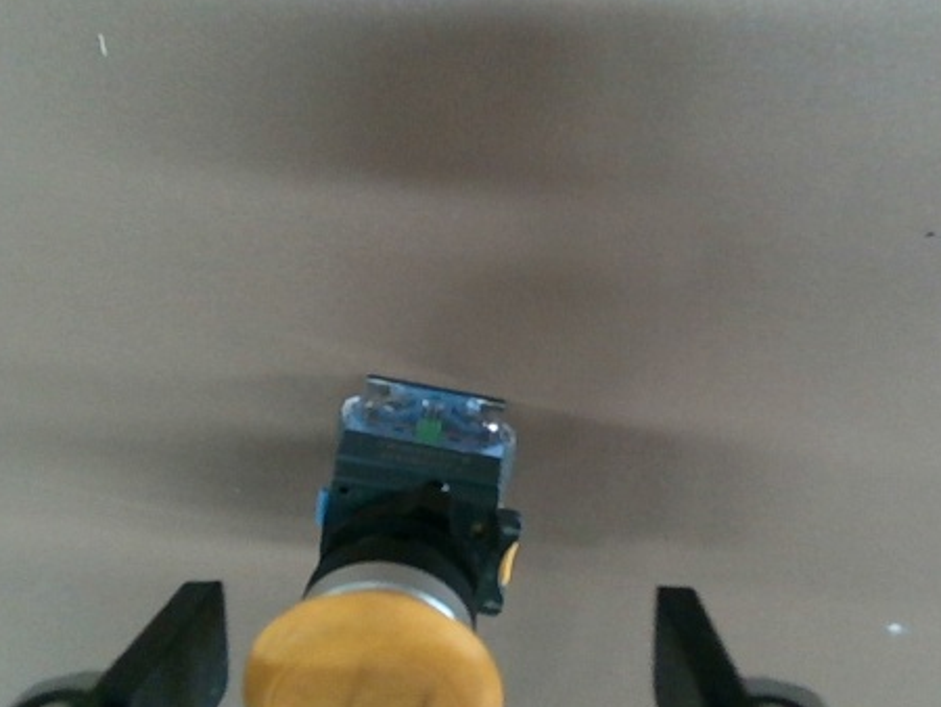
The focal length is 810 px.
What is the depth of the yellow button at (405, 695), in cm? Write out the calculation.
Physical size ≈ 3.7 cm
Opposite edges: (245, 695), (500, 695)
Size in pixels = 500 − 245 = 255 px
Distance from the camera = focal length × physical size ÷ size in pixels = 810 × 3.7 ÷ 255 = 11.8 cm
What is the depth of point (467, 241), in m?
0.171
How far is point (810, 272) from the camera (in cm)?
17.2
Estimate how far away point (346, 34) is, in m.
0.156
